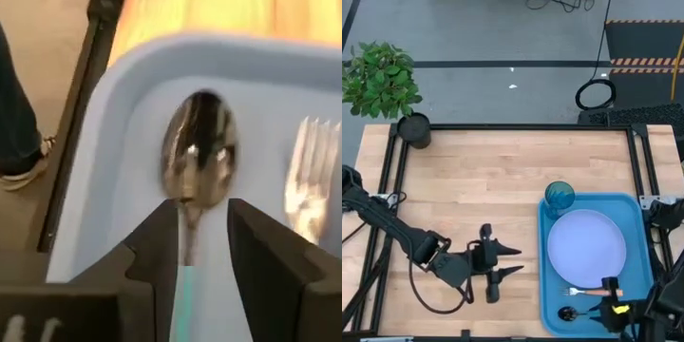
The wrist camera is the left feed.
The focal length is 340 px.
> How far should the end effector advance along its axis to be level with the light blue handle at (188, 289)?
The light blue handle at (188, 289) is 4.2 centimetres ahead.
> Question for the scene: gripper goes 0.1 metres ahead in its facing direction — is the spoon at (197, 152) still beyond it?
no
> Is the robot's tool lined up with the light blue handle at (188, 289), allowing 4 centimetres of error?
no
